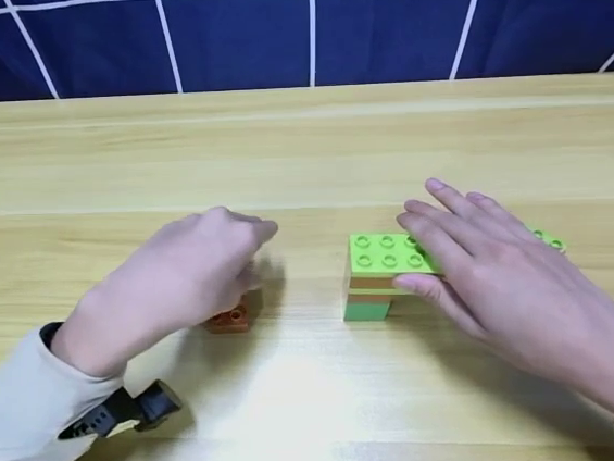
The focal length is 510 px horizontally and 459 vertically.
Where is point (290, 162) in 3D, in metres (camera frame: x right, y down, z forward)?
(-0.017, -0.073, 0.491)

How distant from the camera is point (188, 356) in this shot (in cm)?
39.9

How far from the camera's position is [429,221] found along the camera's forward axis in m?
0.337

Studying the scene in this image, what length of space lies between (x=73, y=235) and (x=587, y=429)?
0.439 meters

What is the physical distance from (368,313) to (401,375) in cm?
5.5

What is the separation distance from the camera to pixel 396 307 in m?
0.417

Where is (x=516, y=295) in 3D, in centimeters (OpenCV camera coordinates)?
(11.2, 3.8, 28.8)

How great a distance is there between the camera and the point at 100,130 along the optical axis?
52.9 cm

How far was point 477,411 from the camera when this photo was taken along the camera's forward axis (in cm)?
37.6

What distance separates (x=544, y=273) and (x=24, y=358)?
286 millimetres

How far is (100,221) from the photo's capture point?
0.461m

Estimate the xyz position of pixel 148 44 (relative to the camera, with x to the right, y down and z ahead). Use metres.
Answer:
(-0.174, -0.227, 0.536)

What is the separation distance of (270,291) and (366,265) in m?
0.126

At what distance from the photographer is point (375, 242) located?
345 millimetres

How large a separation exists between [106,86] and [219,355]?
0.382 m

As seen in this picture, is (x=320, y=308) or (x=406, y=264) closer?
(x=406, y=264)

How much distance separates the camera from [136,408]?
29.8 cm

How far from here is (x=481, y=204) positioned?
0.355 meters

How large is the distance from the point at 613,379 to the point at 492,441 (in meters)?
0.123
